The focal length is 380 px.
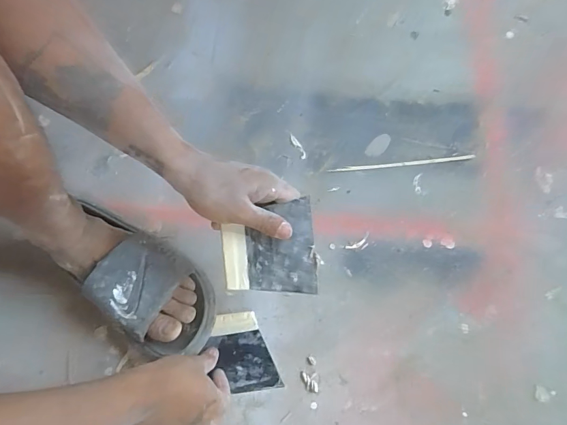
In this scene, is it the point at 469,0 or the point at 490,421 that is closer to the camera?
the point at 490,421

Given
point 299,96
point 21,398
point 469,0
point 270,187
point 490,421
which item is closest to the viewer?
point 21,398

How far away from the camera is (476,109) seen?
0.60 metres

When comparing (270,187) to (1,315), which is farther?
(1,315)

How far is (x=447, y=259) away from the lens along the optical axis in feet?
1.79

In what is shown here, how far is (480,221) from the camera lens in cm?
56.1

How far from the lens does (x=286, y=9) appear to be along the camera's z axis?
62.9 cm

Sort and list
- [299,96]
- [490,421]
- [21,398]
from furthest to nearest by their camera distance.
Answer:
[299,96]
[490,421]
[21,398]

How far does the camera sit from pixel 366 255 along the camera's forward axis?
1.793 feet

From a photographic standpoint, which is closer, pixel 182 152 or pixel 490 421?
pixel 182 152

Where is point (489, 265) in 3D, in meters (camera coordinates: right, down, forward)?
(0.293, 0.076, 0.544)

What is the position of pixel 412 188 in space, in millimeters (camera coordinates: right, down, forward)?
(194, -36, 574)

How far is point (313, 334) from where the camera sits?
1.694 ft

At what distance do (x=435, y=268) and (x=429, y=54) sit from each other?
1.161ft

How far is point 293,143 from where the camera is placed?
58.5 cm

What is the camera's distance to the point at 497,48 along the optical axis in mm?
637

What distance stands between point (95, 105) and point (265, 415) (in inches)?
16.20

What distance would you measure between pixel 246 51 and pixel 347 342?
470mm

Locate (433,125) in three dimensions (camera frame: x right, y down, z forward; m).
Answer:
(0.235, -0.136, 0.599)

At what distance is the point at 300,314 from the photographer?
1.712 feet

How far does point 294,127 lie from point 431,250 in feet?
0.90

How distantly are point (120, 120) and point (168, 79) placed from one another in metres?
0.33

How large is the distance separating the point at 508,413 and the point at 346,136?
434 millimetres
